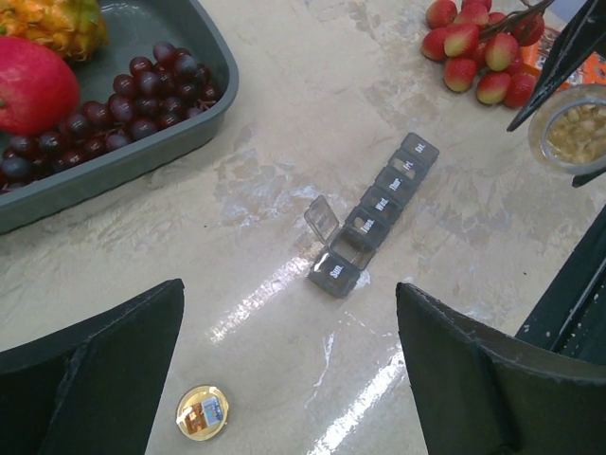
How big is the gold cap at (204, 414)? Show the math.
Physical size ≈ 3.7 cm
Edges: (184, 395), (220, 430)
Apparent size = √((220 − 184)² + (430 − 395)²) = 50 px
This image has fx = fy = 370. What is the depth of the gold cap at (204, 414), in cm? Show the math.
Distance from the camera = focal length × physical size ÷ apparent size = 370 × 3.7 ÷ 50 = 27.4 cm
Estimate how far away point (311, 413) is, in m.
0.293
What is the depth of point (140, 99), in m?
0.318
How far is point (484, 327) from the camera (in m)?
0.098
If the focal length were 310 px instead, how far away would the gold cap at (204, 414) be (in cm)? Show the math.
Distance from the camera = focal length × physical size ÷ apparent size = 310 × 3.7 ÷ 50 = 22.9 cm
